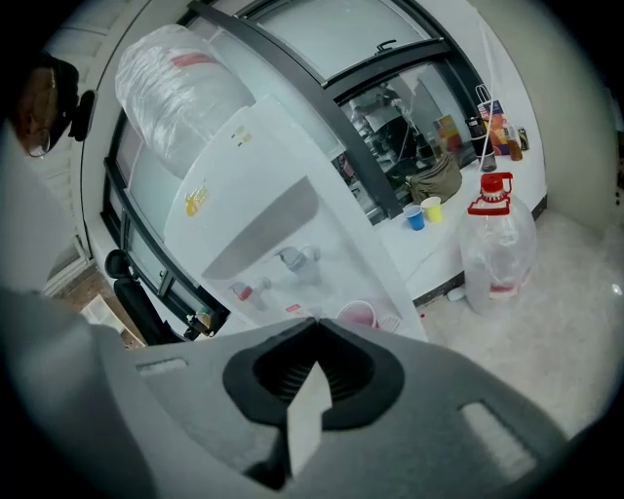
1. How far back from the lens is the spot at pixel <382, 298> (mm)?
About 236 mm from the camera.
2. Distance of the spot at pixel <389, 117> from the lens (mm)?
Looks like 633 mm.
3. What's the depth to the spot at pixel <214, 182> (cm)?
It's 14.5 cm away.
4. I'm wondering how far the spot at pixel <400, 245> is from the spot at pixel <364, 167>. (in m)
roughly 0.382 m
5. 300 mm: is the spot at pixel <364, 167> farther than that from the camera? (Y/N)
Y.
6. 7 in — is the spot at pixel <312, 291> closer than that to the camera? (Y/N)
N.
